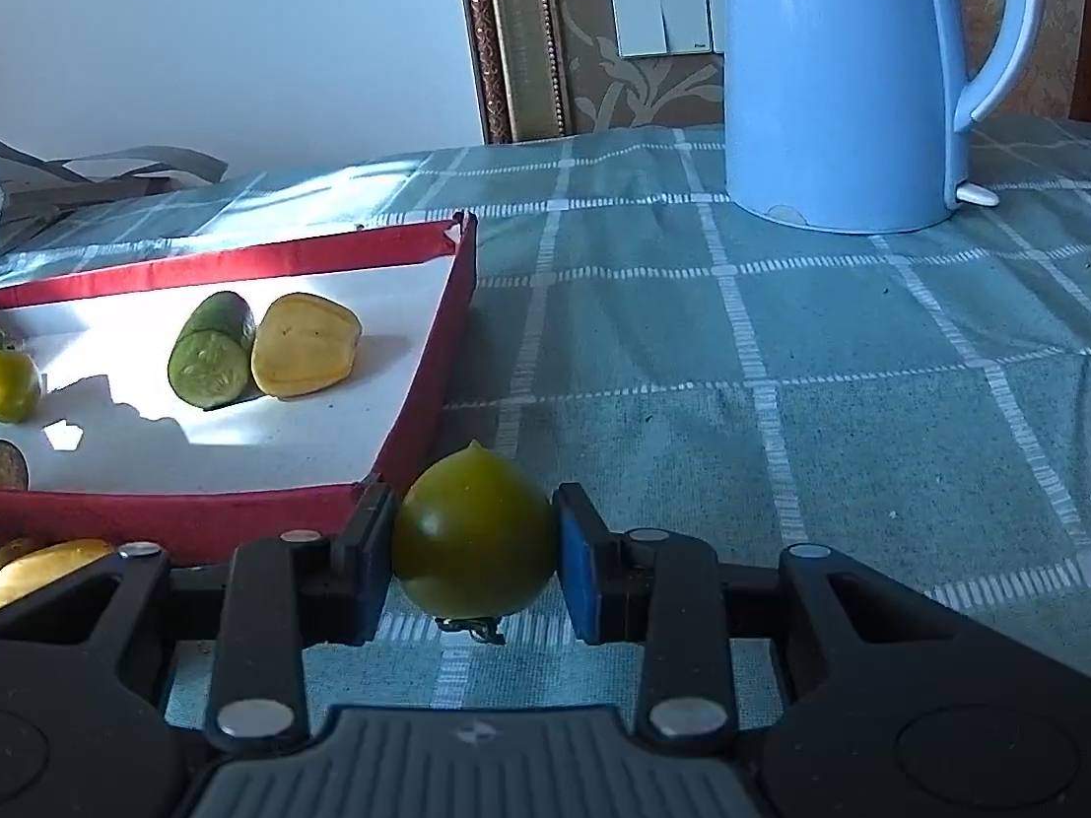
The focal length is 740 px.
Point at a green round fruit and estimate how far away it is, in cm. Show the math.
Location: (474, 529)
Endpoints: (412, 602), (533, 482)
Span in pixels = √((533 - 412)² + (602 - 482)²) = 170 px
Physical span ≈ 3.0 cm
Depth = focal length × physical span / span in pixels = 740 × 3.0 / 170 = 13.1 cm
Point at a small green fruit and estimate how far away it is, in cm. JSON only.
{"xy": [7, 386], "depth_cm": 28.8}
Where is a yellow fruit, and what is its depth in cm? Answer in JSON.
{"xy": [304, 344], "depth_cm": 28.6}
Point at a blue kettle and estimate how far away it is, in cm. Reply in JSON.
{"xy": [858, 34], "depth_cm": 32.1}
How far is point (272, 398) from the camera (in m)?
0.291
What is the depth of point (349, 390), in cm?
28.6
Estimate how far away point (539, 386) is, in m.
0.275
